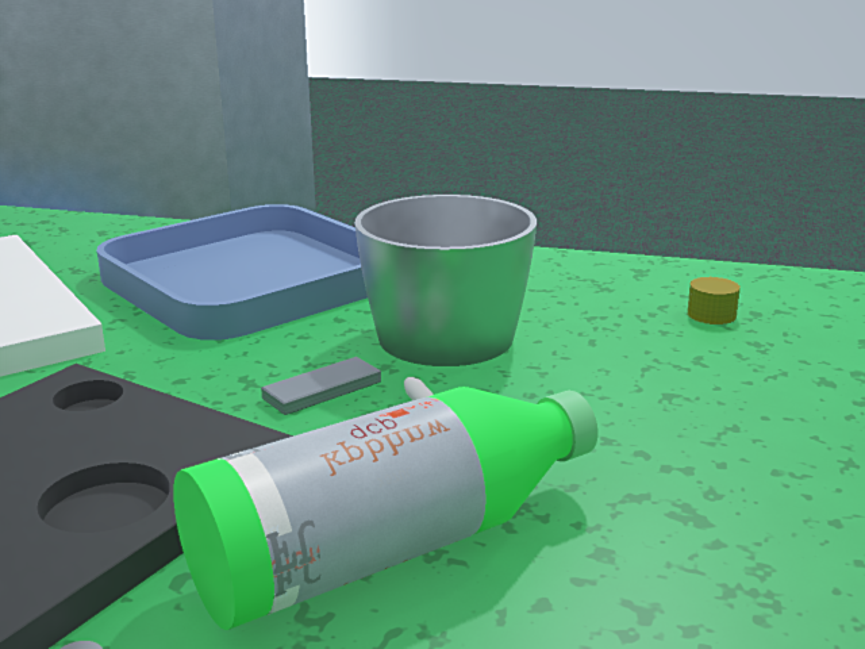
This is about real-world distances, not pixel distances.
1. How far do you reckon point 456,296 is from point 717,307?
about 18 cm
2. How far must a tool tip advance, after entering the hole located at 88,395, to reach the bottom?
about 1 cm
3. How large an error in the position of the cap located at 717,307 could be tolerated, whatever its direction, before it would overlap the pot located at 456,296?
about 11 cm
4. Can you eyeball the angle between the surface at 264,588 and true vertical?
about 6 deg
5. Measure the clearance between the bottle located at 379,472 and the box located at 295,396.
about 10 cm
